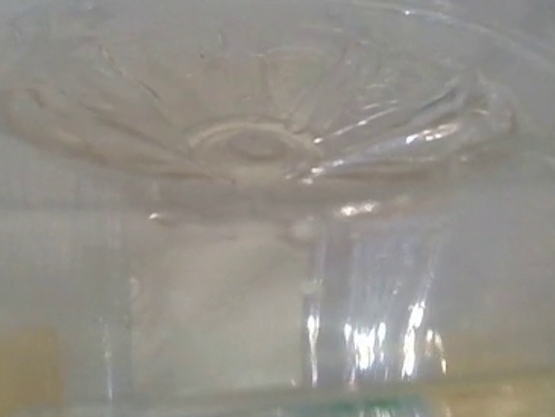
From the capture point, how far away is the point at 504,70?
0.228 metres

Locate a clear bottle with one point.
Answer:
(250, 278)

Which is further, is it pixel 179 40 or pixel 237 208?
pixel 237 208

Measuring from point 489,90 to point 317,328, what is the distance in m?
0.111

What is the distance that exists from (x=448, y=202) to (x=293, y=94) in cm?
8.5

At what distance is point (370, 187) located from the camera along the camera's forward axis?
0.219 metres

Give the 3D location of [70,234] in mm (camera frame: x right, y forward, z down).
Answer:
(-62, 175, 8)

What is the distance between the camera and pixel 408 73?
20.9cm

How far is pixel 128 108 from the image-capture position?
171mm

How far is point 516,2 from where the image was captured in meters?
0.218

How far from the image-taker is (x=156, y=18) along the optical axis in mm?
165

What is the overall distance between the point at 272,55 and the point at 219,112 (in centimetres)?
2.5

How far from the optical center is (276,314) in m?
0.215

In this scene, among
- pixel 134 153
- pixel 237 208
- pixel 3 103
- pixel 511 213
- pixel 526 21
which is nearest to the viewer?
pixel 3 103

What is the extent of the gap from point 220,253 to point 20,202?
0.066 metres

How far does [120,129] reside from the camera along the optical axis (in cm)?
17.3

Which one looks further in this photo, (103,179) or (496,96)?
(496,96)

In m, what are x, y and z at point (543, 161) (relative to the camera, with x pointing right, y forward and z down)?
(0.113, 0.255, -0.020)
